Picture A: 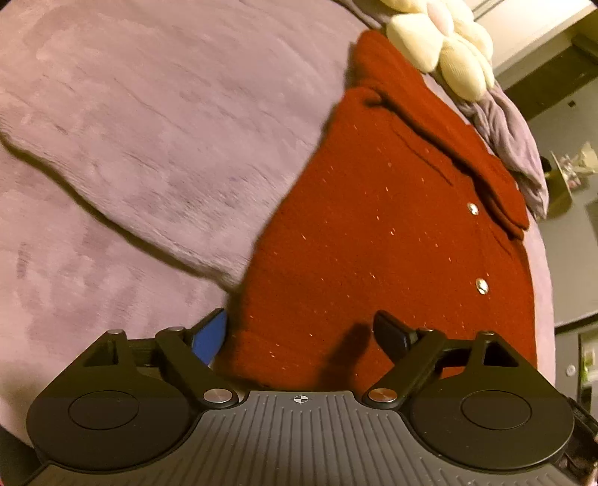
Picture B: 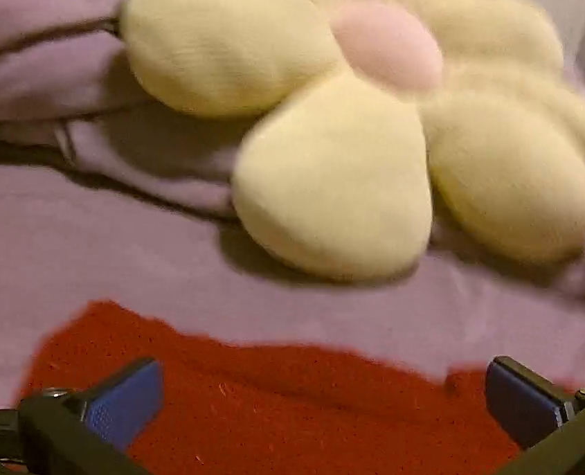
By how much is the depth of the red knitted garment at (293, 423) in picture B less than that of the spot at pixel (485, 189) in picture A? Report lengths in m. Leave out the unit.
0.117
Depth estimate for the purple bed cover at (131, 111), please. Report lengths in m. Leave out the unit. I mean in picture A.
0.128
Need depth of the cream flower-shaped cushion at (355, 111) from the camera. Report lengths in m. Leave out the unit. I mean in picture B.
0.417
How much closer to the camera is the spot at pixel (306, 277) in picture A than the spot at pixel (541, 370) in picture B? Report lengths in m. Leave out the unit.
0.169
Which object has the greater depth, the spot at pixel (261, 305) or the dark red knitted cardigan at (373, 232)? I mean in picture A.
dark red knitted cardigan at (373, 232)
